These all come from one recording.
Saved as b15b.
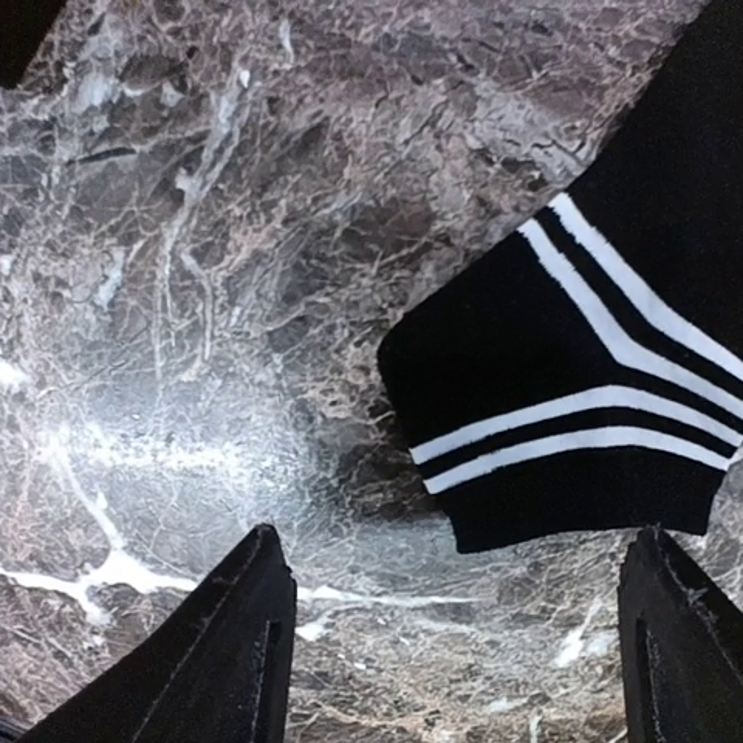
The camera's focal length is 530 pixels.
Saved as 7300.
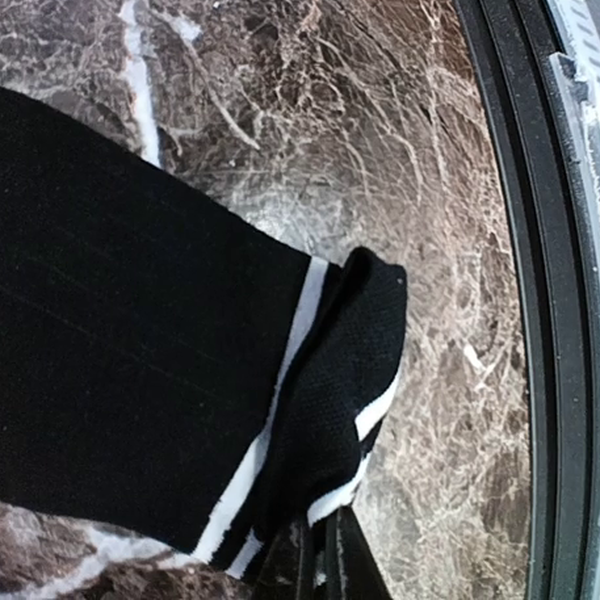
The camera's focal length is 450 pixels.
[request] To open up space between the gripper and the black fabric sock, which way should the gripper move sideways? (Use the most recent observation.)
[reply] Right
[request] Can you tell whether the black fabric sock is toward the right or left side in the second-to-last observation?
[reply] Right
